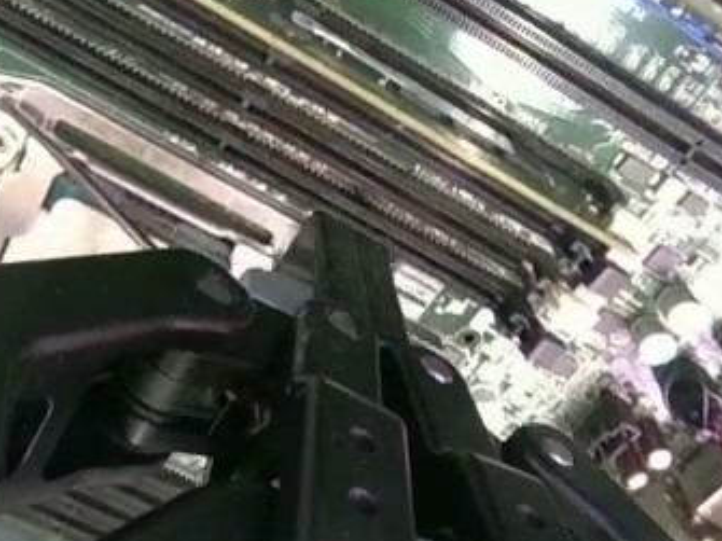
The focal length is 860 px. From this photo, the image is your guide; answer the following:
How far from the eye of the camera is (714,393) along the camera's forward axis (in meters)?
0.200

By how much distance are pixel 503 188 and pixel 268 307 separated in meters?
0.079

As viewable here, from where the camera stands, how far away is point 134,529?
0.253 feet

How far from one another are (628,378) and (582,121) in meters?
0.067

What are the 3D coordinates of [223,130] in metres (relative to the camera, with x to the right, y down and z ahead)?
(-0.029, -0.029, 0.178)

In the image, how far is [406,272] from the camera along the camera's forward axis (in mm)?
199

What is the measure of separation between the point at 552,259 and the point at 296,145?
6.0cm

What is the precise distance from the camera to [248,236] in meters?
0.191

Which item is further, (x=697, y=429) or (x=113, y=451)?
(x=697, y=429)

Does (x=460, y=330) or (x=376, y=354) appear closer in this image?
(x=376, y=354)

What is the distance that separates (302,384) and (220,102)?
3.60 inches

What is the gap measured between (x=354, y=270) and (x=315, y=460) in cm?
6.4

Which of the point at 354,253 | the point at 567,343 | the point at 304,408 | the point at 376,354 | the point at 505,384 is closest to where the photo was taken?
the point at 304,408

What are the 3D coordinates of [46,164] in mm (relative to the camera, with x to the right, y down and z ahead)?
(-67, -23, 177)

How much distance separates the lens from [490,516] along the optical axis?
0.307ft

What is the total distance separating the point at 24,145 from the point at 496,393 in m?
0.124

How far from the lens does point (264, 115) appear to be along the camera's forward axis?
17.7 cm

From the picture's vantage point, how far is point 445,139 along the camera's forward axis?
0.596 feet

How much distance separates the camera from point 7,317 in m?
0.087

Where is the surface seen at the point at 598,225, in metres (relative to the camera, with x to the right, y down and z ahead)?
(0.046, -0.009, 0.172)

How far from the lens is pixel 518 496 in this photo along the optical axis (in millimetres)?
99

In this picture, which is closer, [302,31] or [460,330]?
[302,31]

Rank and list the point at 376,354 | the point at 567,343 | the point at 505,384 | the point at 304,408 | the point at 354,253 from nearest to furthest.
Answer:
the point at 304,408 < the point at 376,354 < the point at 354,253 < the point at 567,343 < the point at 505,384
